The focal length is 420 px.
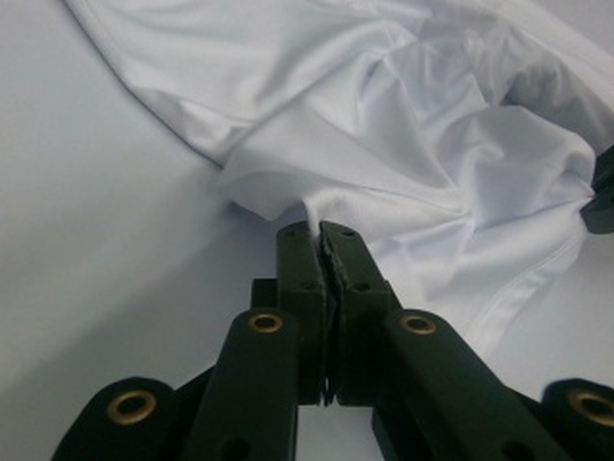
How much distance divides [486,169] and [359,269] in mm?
134

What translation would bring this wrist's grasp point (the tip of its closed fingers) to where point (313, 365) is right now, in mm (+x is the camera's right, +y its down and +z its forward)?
(0, 18, -35)

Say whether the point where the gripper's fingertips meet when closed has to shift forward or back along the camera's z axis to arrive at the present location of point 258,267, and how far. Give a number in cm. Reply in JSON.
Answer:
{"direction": "forward", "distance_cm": 4.2}

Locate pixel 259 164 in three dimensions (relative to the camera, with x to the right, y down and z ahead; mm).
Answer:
(-18, -25, 156)

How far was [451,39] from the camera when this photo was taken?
24.7 centimetres

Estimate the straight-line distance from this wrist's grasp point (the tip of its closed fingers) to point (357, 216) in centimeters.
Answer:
3.5

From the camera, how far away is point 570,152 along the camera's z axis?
183mm

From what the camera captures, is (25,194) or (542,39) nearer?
(25,194)

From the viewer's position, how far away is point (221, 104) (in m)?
0.188

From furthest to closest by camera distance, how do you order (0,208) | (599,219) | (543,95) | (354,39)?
(543,95), (354,39), (599,219), (0,208)

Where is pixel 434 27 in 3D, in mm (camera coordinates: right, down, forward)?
(80, -128, 267)

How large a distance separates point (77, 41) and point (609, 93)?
39.5cm

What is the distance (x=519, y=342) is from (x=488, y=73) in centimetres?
16.0

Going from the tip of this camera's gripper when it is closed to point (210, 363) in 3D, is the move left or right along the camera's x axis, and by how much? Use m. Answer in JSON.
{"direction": "left", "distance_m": 0.033}

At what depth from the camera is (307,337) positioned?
3.13 inches

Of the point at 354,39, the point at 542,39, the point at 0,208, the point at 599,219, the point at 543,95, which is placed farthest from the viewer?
the point at 542,39

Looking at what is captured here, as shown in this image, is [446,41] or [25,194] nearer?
[25,194]

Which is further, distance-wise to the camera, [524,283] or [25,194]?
[524,283]

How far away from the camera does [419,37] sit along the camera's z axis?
0.871 feet

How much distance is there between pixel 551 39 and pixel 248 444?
0.436 metres

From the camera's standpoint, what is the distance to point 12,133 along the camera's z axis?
14.5cm

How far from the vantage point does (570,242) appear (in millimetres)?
191

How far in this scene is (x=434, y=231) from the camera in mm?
164

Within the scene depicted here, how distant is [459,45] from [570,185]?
4.25 inches

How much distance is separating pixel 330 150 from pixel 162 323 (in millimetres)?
94

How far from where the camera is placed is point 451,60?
242mm

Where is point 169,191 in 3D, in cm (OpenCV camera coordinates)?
(-5.3, -1.5, 15.8)
